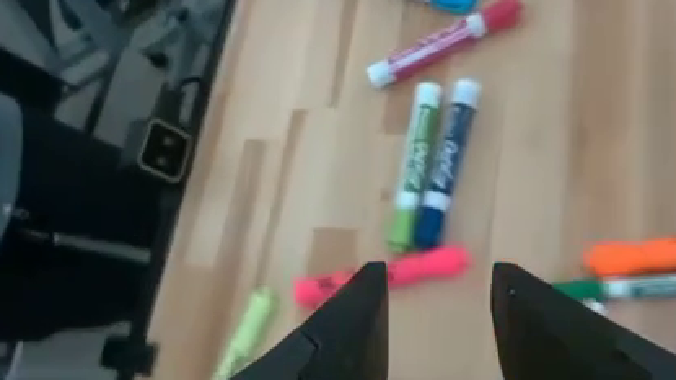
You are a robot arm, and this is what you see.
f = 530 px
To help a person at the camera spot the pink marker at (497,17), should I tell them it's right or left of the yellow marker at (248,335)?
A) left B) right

B

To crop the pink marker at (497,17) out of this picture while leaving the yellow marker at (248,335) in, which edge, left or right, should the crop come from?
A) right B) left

A

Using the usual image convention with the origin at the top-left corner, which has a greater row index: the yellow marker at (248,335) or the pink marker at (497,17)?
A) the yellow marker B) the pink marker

A

